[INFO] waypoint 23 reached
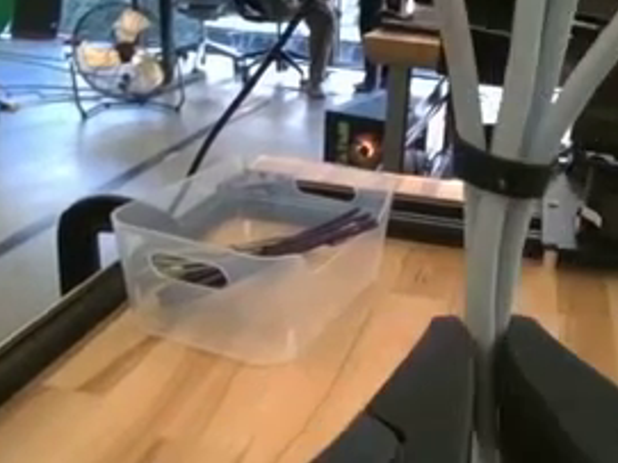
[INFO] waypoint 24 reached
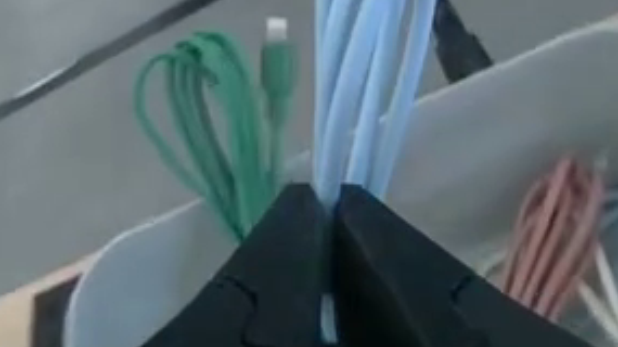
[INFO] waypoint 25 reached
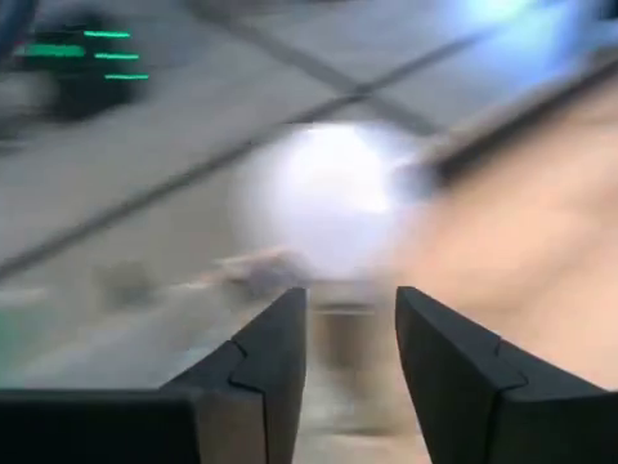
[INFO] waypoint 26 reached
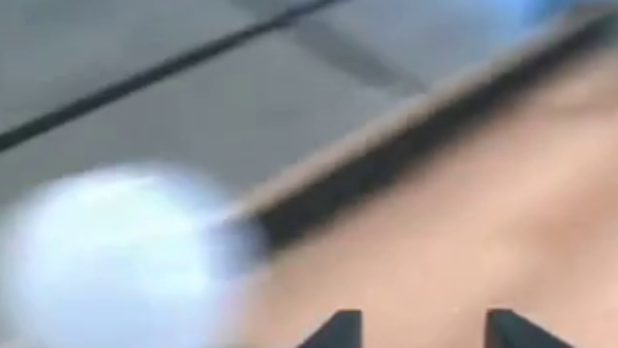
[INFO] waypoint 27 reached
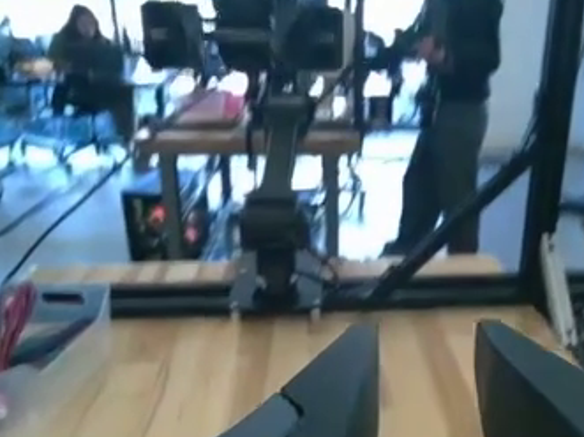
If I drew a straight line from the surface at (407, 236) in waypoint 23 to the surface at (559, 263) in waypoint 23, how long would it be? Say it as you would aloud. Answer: One hundred forty-three millimetres
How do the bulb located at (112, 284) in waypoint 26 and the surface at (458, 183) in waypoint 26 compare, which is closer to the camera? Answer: The bulb located at (112, 284) in waypoint 26
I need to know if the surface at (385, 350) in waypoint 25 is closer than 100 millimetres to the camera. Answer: No
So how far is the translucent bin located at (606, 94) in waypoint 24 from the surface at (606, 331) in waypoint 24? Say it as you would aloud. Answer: Sixty-nine millimetres
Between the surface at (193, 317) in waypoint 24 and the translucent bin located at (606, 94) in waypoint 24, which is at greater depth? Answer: The translucent bin located at (606, 94) in waypoint 24
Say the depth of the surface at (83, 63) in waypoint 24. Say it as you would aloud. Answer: Two thousand seventy-two millimetres
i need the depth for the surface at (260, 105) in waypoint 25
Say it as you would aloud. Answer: Two thousand two hundred seventy-six millimetres
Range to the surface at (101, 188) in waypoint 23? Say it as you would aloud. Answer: Three thousand two hundred twenty-one millimetres
